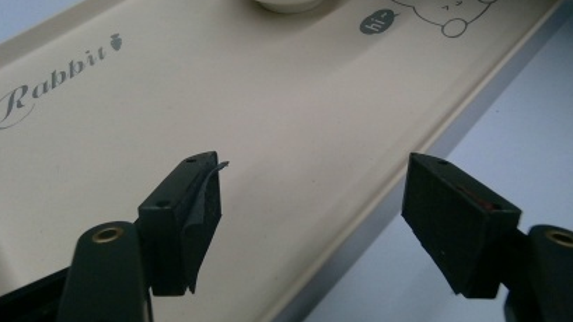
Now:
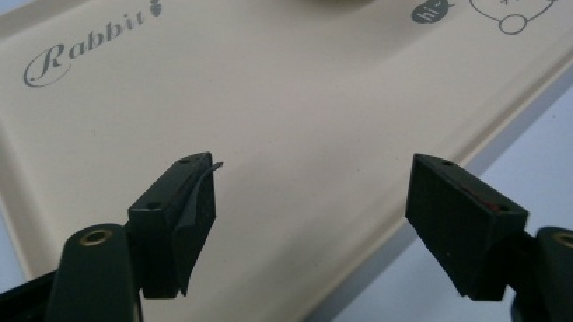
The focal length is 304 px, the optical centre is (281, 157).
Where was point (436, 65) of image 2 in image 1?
[386, 72]
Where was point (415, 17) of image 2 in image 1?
[363, 29]
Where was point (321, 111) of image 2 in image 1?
[279, 126]
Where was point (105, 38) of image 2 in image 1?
[68, 75]
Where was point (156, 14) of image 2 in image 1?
[117, 48]
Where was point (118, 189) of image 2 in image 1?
[85, 222]
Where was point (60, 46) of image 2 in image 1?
[24, 88]
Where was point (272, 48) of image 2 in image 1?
[230, 70]
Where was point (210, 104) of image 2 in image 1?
[173, 130]
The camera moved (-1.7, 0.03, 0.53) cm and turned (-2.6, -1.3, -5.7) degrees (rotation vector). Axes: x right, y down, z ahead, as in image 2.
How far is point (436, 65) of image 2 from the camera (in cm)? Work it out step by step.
Match in image 1: (386, 72)
Lens distortion: small
With the camera's turn undone = (386, 72) rotated by (2.6, 1.3, 5.7) degrees = (404, 68)
Disparity in x = 404 - 436 = -32 px
Pixels from centre = 404 - 281 = 123 px
Depth = (focal length × move right - pixels from centre × move ahead) / disparity = (304 × (-1.7) - 123 × 0.53) / (-32) = (-516.8 - 65.19) / (-32) = -581.99 / (-32) = 18.2 cm
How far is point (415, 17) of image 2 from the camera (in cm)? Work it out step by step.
Match in image 1: (363, 29)
Lens distortion: small
With the camera's turn undone = (363, 29) rotated by (2.6, 1.3, 5.7) degrees = (386, 21)
Disparity in x = 386 - 415 = -29 px
Pixels from centre = 386 - 281 = 105 px
Depth = (focal length × move right - pixels from centre × move ahead) / disparity = (304 × (-1.7) - 105 × 0.53) / (-29) = (-516.8 - 55.65) / (-29) = -572.45 / (-29) = 19.7 cm
